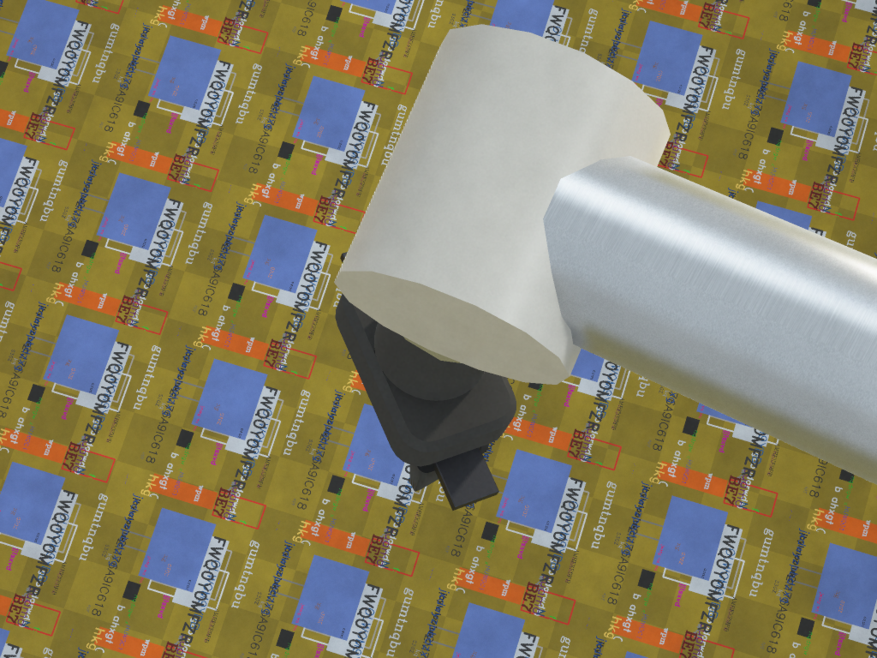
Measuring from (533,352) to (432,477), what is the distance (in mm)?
210

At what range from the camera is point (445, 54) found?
0.821 meters

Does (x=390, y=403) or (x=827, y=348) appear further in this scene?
(x=390, y=403)

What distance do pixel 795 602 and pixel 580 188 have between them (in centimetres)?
129.5

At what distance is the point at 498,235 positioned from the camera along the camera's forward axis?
778 mm

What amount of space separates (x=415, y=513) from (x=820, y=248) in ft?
4.290

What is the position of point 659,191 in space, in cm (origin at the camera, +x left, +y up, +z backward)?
(-8.0, 5.0, -78.3)

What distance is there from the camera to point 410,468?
100.3cm

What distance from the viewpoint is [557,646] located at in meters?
2.008

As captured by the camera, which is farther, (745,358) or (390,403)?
(390,403)

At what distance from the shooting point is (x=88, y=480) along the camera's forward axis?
2.067m

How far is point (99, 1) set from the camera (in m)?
2.200

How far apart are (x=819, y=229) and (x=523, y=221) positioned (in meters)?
1.370

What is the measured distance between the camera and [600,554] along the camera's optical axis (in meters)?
2.029

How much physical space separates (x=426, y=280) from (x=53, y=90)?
147.1 cm

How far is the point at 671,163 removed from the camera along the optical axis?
2.130 meters

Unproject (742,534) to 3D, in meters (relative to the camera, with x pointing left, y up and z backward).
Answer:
(-0.287, -0.194, -2.029)

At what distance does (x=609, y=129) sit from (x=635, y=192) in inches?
1.16

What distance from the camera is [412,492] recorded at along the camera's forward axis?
6.733 ft

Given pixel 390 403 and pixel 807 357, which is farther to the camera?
pixel 390 403

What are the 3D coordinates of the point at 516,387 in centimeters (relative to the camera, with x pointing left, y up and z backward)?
(-7.5, -5.7, -207.5)
